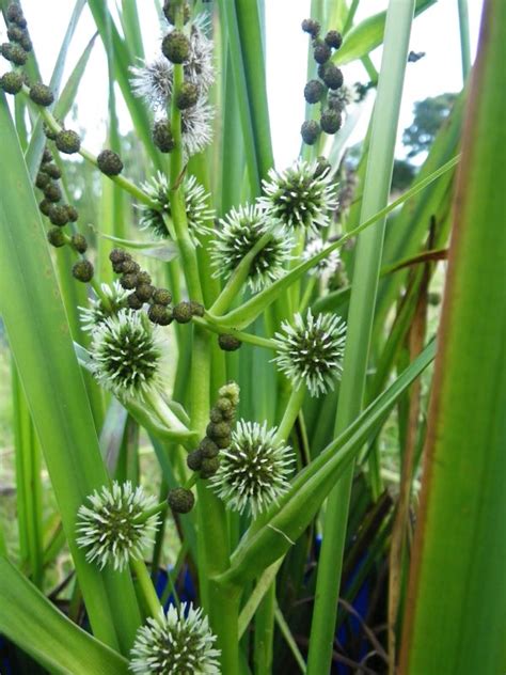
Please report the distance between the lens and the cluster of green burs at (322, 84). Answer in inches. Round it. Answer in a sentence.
The camera is separated from the cluster of green burs at (322, 84) by 11 inches.
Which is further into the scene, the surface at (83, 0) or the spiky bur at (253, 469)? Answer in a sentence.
Out of the surface at (83, 0) and the spiky bur at (253, 469), the one further from the camera is the surface at (83, 0).
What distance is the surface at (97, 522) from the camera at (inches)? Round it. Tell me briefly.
The depth of the surface at (97, 522) is 10 inches.
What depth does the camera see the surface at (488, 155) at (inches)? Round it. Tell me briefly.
The scene depth at the surface at (488, 155) is 7 inches.
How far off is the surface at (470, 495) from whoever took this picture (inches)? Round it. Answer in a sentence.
The z-distance from the camera to the surface at (470, 495) is 8 inches.
